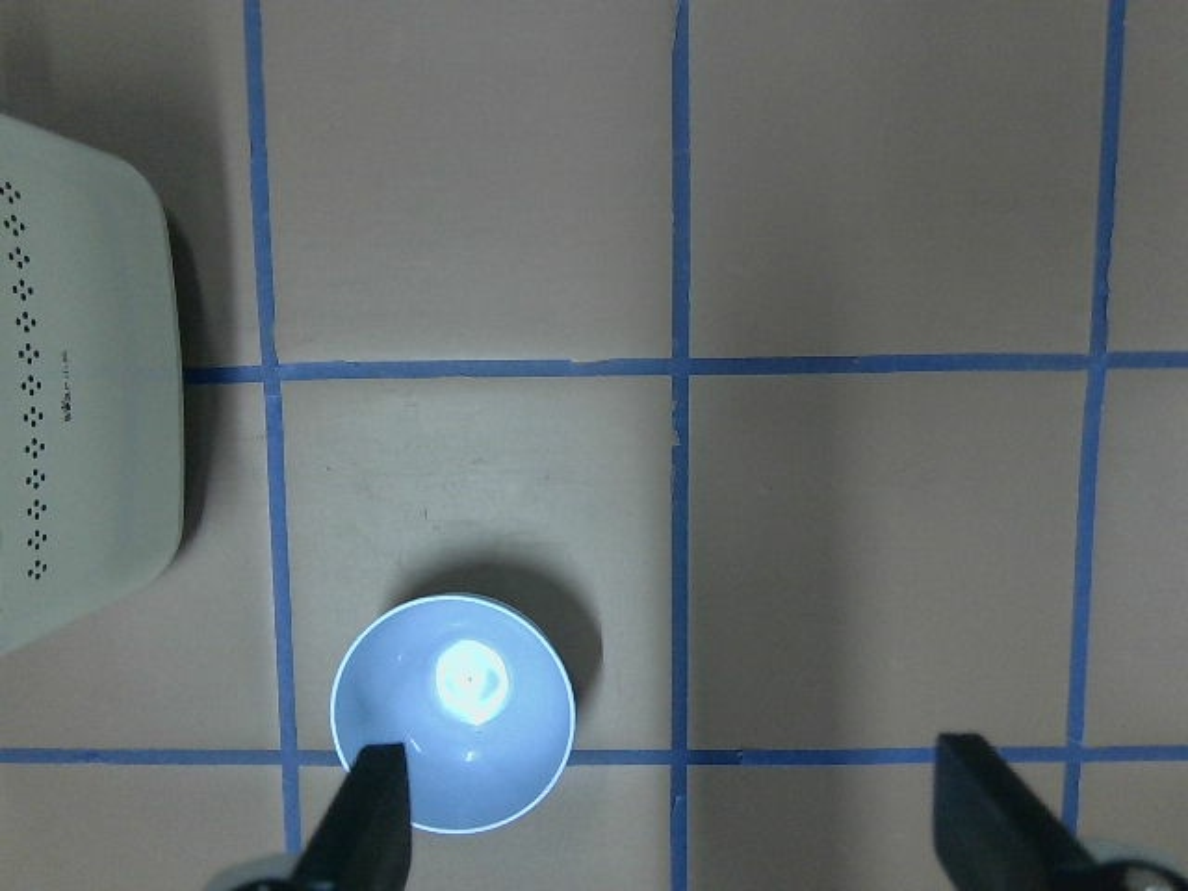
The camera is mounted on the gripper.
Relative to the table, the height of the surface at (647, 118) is 0 mm.
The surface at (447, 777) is 20 mm above the table.
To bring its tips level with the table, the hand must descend 348 mm.
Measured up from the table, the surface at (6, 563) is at 158 mm.
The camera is 501 mm above the table.
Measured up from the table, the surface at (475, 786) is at 26 mm.
